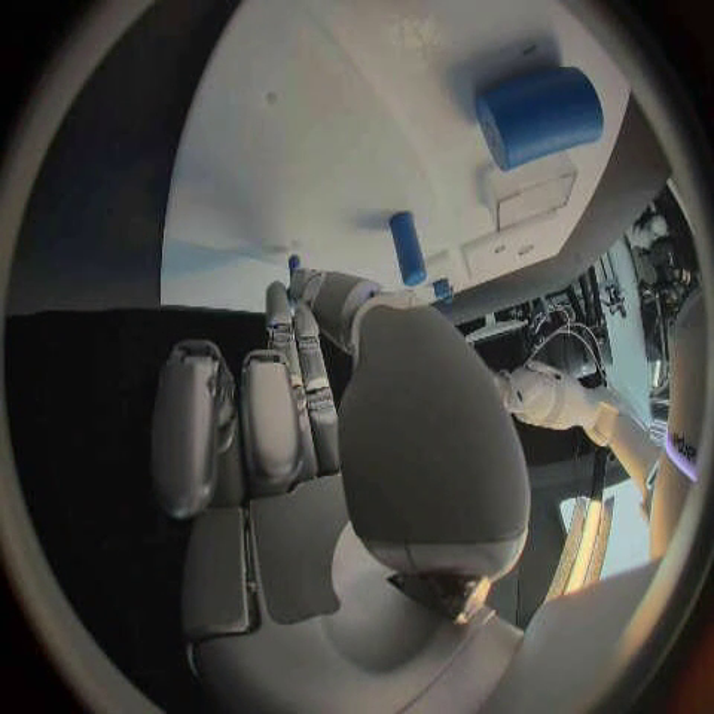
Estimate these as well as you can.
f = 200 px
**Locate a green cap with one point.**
Green cap not found.

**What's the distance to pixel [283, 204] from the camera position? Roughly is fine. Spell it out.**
Ten centimetres.

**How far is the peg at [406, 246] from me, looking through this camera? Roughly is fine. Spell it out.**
Eleven centimetres.

